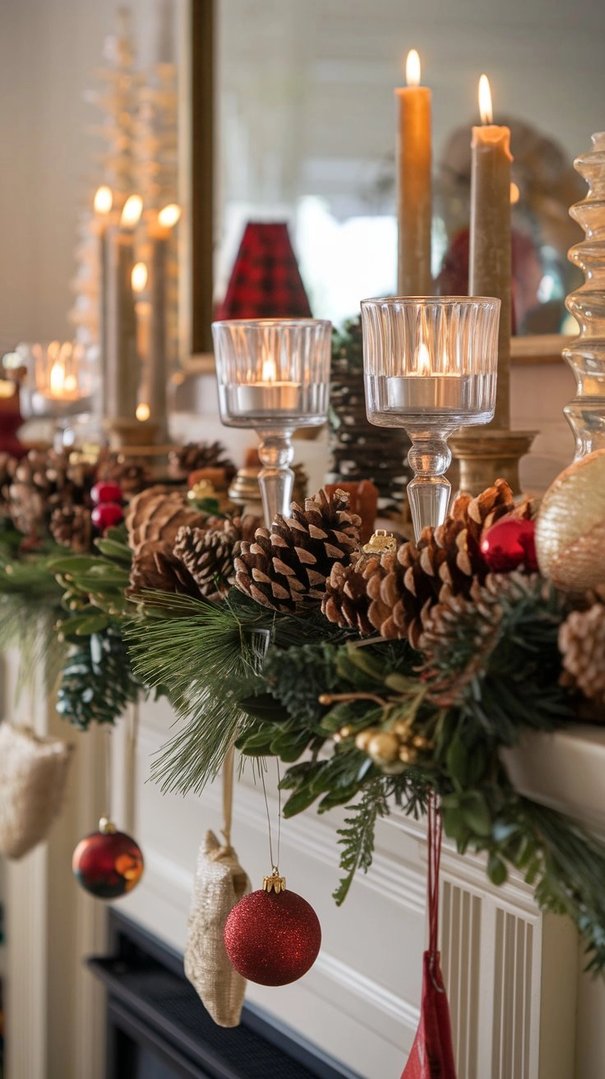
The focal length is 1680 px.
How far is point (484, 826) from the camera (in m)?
0.80
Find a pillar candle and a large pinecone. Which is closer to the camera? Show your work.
Pillar candle: pixel (491, 231), depth ≈ 110.7 cm
Large pinecone: pixel (417, 571), depth ≈ 90.2 cm
Compare the depths: 90.2 < 110.7
Closer: large pinecone
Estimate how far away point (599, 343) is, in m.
1.01
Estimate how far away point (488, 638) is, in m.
0.83
